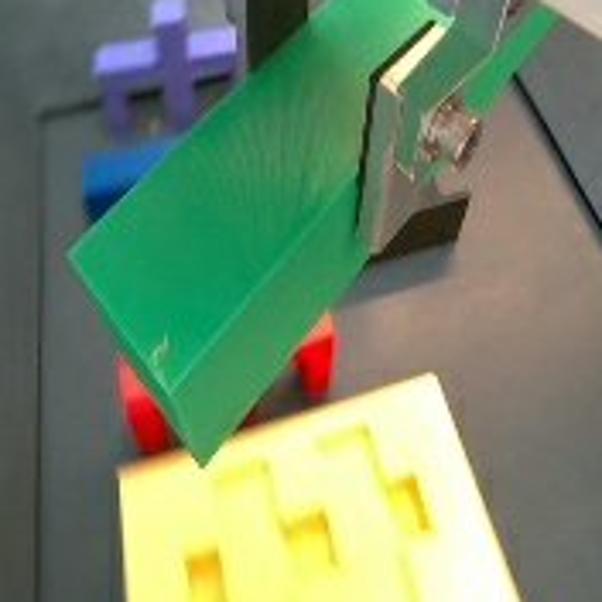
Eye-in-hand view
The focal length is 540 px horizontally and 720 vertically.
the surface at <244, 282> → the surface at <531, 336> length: 16.4 inches
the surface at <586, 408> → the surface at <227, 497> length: 11.9 inches
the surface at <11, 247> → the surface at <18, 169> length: 3.1 inches
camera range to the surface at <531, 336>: 18.9 inches
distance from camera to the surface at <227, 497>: 14.4 inches
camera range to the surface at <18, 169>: 20.3 inches
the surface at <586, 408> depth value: 17.8 inches
